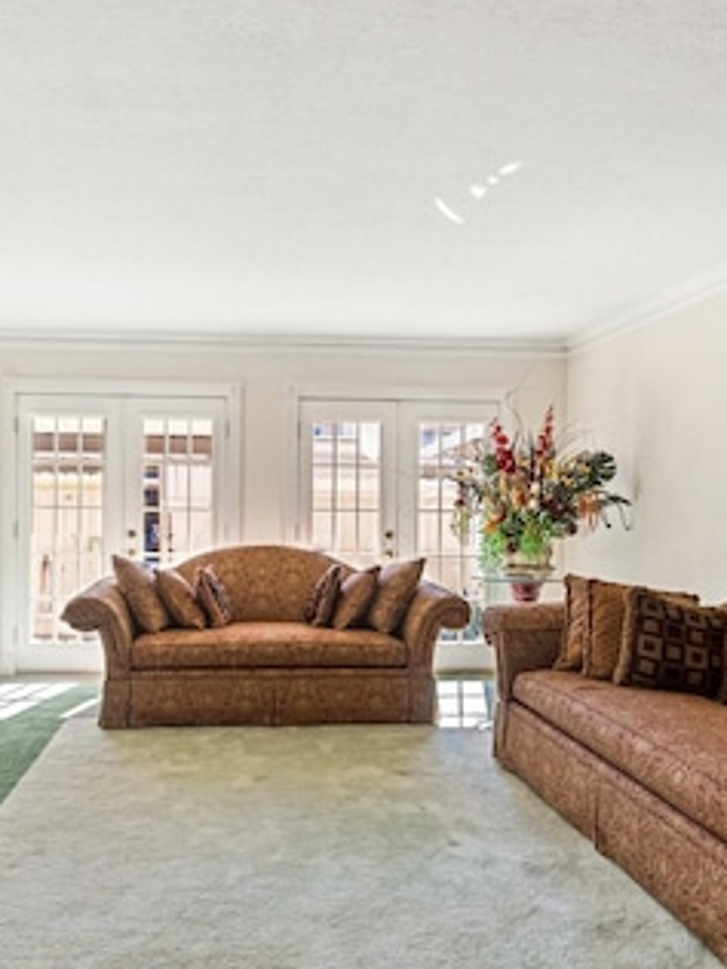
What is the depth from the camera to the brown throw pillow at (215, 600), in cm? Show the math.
Edge pixels: (203, 566), (223, 628)
True size across the view ≈ 39.9 cm
Apparent size = sqrt((223 - 203)^2 + (628 - 566)^2) = 65 px
Focal length ≈ 830 px
Distance = focal length * true size / apparent size = 830 * 39.9 / 65 = 509.5 cm
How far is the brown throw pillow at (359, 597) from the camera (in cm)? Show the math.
Edge pixels: (365, 568), (346, 630)
True size across the view ≈ 38.8 cm
Apparent size = sqrt((365 - 346)^2 + (630 - 568)^2) = 65 px
Distance = focal length * true size / apparent size = 830 * 38.8 / 65 = 495.4 cm
